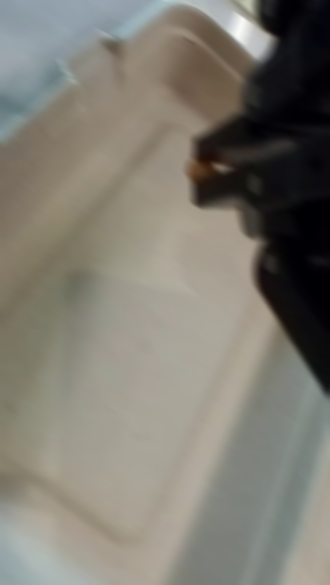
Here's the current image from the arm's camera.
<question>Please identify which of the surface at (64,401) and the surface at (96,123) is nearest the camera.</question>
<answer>The surface at (64,401)</answer>
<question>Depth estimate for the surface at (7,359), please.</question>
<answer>7.1 inches</answer>
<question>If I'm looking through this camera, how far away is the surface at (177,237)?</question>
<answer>9.2 inches</answer>
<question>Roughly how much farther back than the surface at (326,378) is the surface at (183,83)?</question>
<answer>6.0 inches</answer>
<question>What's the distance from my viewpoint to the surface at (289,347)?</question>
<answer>9.5 inches</answer>
